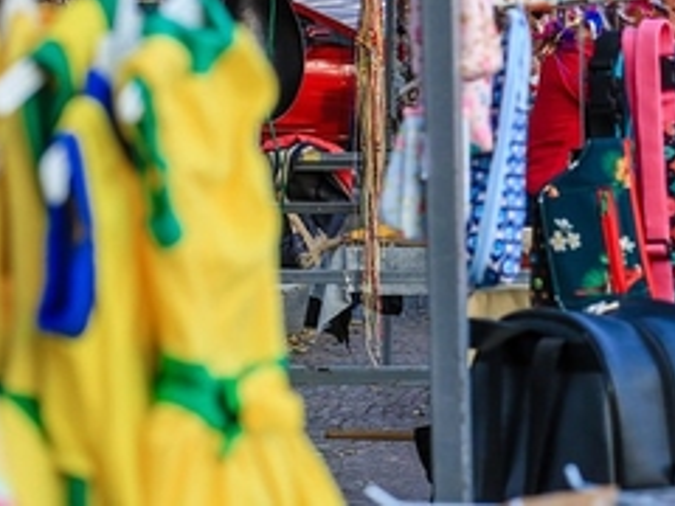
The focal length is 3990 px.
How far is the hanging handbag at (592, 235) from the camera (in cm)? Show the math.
Edge pixels: (587, 140), (606, 304)
True size ≈ 30.3 cm
Apparent size = √((606 − 587)² + (304 − 140)²) = 165 px
Depth = focal length × true size / apparent size = 3990 × 30.3 / 165 = 732.7 cm
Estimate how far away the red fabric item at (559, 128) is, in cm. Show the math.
Edge pixels: (576, 41), (533, 197)
True size ≈ 34.6 cm
Apparent size = √((576 − 533)² + (197 − 41)²) = 162 px
Depth = focal length × true size / apparent size = 3990 × 34.6 / 162 = 852.2 cm
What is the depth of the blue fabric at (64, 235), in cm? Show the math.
Edge pixels: (69, 131), (65, 337)
True size ≈ 21.3 cm
Apparent size = √((69 − 65)² + (337 − 131)²) = 206 px
Depth = focal length × true size / apparent size = 3990 × 21.3 / 206 = 412.6 cm
